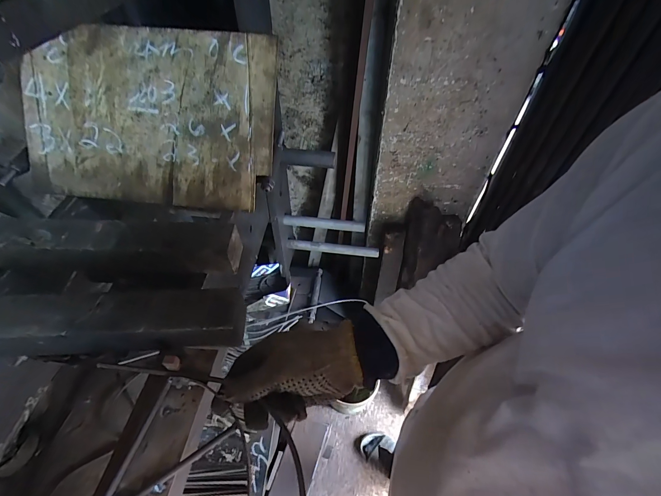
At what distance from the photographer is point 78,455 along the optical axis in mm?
1116

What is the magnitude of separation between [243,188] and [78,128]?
27.0 centimetres

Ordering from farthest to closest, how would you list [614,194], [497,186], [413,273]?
[413,273]
[497,186]
[614,194]

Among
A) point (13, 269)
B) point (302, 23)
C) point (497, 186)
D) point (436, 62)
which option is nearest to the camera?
point (13, 269)

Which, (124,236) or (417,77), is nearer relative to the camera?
(124,236)

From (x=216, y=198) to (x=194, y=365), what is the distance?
0.262 meters

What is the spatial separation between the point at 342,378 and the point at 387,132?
2.102 feet

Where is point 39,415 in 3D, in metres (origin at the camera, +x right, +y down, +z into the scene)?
(-1.017, 0.587, 1.096)

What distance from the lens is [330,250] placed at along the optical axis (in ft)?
2.847

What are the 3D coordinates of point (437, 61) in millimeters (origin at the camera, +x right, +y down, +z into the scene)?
(223, -389, 656)

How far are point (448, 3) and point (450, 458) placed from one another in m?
0.717

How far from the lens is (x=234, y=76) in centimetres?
45.2

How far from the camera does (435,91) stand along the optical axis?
2.295 ft

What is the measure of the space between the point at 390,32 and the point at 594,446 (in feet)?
2.339

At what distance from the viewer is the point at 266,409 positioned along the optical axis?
11.80 inches

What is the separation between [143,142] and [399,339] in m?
0.464

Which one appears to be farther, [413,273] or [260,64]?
[413,273]

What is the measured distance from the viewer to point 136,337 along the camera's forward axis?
326mm

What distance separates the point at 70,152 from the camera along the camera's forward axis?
0.489 metres

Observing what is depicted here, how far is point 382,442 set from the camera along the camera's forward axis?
1.091 metres

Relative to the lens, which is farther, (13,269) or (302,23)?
(302,23)

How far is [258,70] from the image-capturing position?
0.451 meters

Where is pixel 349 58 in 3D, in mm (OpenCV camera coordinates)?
(50, -502, 833)
